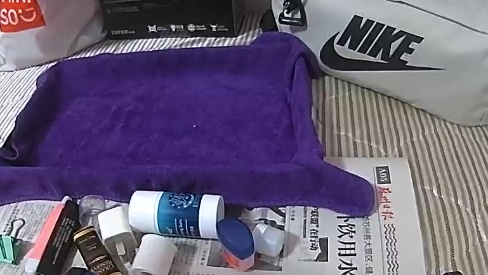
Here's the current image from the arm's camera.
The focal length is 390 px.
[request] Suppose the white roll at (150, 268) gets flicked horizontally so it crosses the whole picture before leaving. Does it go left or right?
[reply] right
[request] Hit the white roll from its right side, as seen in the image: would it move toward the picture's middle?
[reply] no
